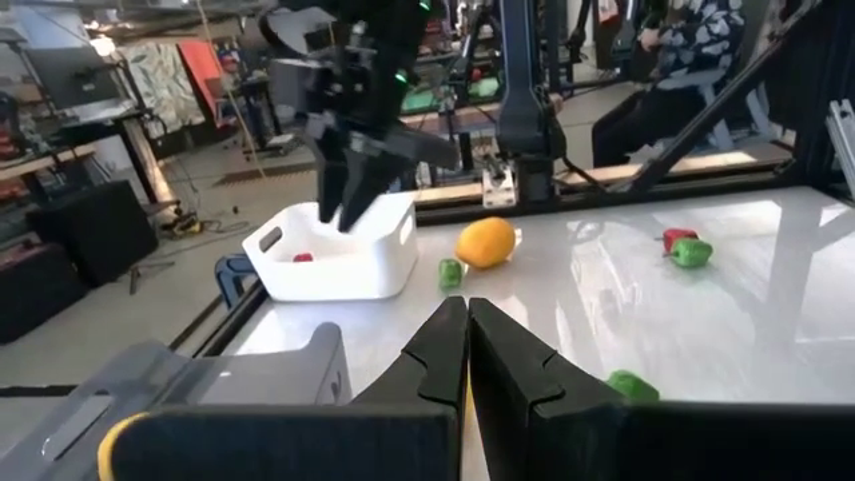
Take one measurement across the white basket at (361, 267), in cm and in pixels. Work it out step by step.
Physical size ≈ 20.1 cm
Opposite edges: (250, 260), (416, 243)
Size in pixels = √((416 − 250)² + (260 − 243)²) = 167 px
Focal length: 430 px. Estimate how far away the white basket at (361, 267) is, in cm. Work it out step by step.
Depth = focal length × physical size ÷ size in pixels = 430 × 20.1 ÷ 167 = 51.8 cm
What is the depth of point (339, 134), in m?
0.348
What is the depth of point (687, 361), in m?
0.345
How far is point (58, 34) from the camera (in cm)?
330.0
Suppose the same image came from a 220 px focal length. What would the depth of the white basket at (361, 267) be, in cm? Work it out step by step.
Depth = focal length × physical size ÷ size in pixels = 220 × 20.1 ÷ 167 = 26.5 cm
